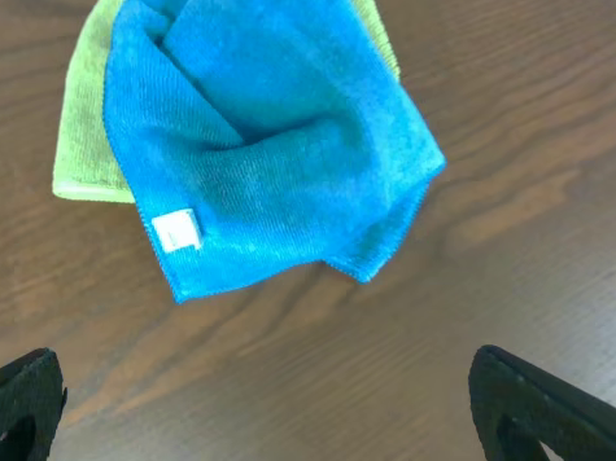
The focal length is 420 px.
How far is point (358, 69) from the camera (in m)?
0.23
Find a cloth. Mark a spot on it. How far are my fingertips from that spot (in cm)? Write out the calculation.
Where the fingertips would meet: at (258, 380), depth ≈ 9.5 cm
Cloth: at (270, 136), depth ≈ 22.8 cm
Ahead = object depth - fingertip depth = 22.8 - 9.5 = 13.3 cm
Right of the fingertips ≈ 0.6 cm
Down from the fingertips ≈ -8.3 cm
Total distance = √(ahead² + right² + down²) = √(13.3² + 0.6² + (-8.3)²) = 15.7 cm
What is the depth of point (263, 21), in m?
0.22
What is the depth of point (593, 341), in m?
0.26
